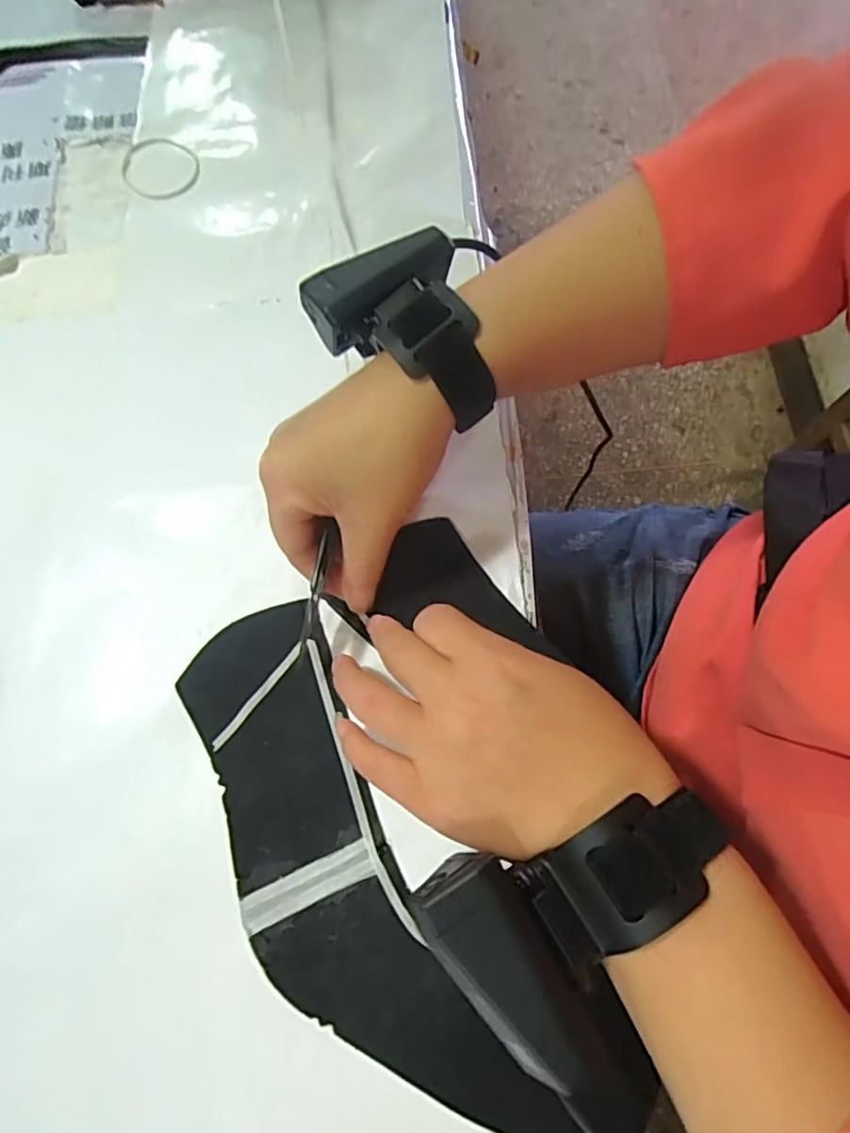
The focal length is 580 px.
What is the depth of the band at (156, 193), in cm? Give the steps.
Edge pixels: (120, 169), (201, 169)
Real span ≈ 5.7 cm
Apparent span = 201 - 120 = 81 px
Distance from the camera = focal length × real span / apparent span = 580 × 5.7 / 81 = 40.8 cm
